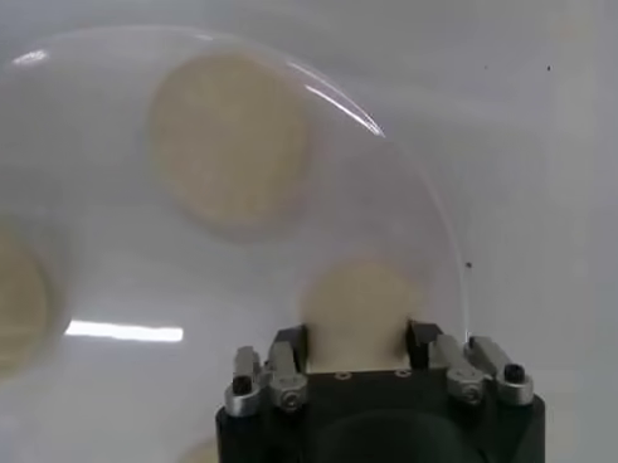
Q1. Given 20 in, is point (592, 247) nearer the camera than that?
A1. Yes.

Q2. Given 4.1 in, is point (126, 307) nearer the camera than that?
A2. No.

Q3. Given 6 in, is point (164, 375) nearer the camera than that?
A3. No.

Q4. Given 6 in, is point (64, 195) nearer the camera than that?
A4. No.

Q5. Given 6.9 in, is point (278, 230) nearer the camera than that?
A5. No.

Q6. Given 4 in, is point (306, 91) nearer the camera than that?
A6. No.

